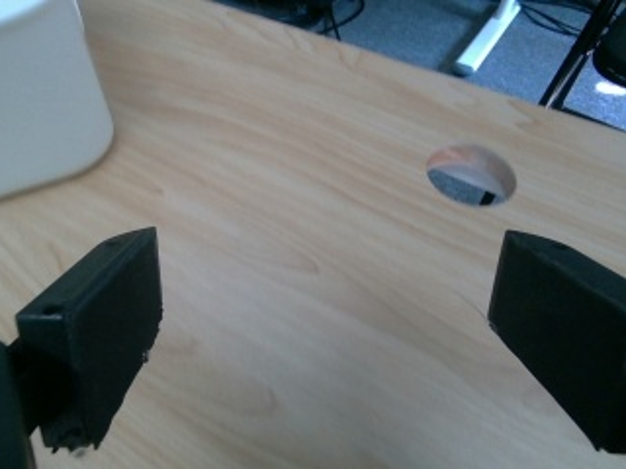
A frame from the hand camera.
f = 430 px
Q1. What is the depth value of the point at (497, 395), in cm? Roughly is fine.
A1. 17

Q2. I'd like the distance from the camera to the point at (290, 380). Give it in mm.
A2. 173

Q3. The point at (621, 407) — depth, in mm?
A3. 68

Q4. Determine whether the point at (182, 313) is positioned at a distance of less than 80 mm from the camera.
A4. no

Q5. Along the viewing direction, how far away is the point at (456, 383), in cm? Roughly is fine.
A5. 18

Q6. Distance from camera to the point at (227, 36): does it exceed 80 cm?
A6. no

